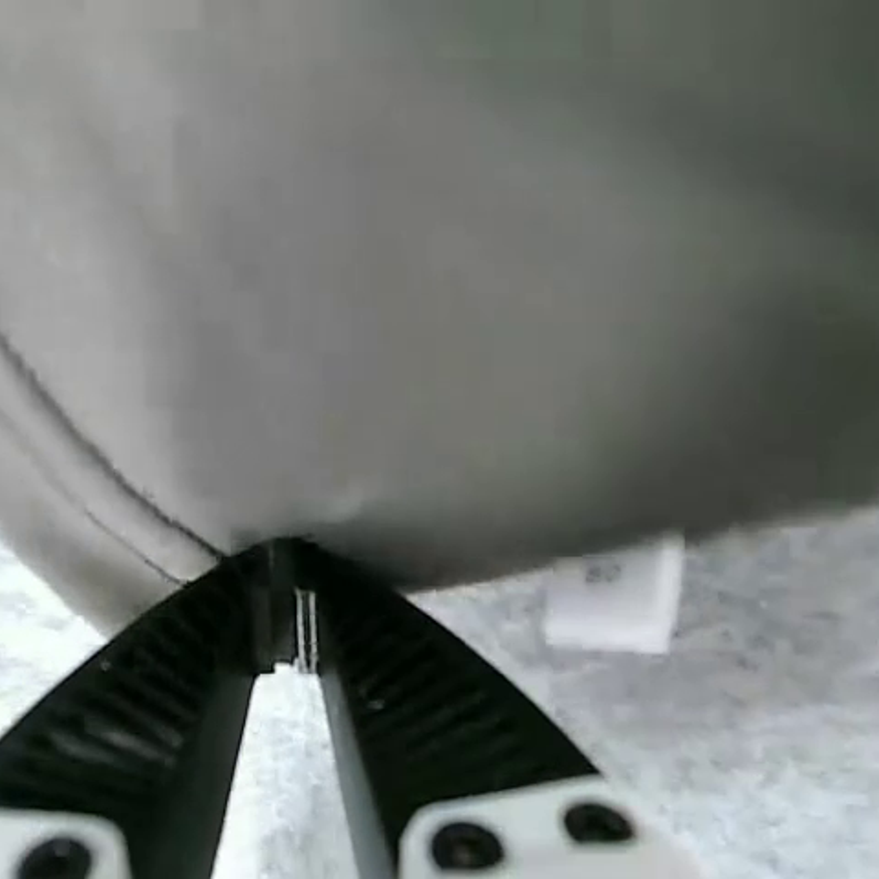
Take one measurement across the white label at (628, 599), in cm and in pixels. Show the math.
Physical size ≈ 2.3 cm
Edges: (540, 612), (680, 593)
Apparent size = √((680 - 540)² + (612 - 593)²) = 141 px
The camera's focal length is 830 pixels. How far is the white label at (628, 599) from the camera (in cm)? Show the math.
Depth = focal length × physical size / apparent size = 830 × 2.3 / 141 = 13.5 cm
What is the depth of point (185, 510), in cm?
16.3
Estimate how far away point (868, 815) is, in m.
0.173
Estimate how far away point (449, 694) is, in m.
0.124
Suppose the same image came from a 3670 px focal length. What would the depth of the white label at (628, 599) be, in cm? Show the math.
Depth = focal length × physical size / apparent size = 3670 × 2.3 / 141 = 59.9 cm
